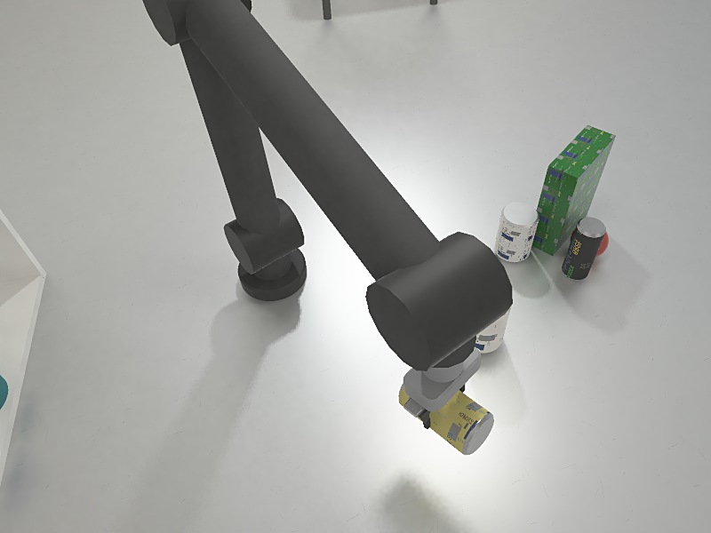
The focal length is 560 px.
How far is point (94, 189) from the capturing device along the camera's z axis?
1.40 meters

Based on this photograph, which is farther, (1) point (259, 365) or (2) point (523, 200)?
(2) point (523, 200)

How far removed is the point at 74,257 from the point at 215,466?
24.55 inches

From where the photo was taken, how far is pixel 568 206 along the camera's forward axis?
108.2 centimetres

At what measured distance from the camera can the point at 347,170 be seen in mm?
625

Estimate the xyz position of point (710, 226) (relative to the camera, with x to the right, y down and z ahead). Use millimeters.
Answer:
(773, -86, 1224)

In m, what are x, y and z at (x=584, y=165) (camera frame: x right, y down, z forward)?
(0.427, -0.188, 1.049)

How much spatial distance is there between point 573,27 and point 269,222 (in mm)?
1364

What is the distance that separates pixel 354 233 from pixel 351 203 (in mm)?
32

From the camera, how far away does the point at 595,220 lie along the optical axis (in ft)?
3.50

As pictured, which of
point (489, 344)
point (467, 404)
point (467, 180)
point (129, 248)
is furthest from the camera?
point (467, 180)

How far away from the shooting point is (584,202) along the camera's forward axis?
3.852 ft

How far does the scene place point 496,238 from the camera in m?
1.18

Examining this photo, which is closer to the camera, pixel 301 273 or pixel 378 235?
pixel 378 235

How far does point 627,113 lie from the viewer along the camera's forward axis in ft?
4.94

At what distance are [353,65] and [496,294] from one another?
4.372ft

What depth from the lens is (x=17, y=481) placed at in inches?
36.50
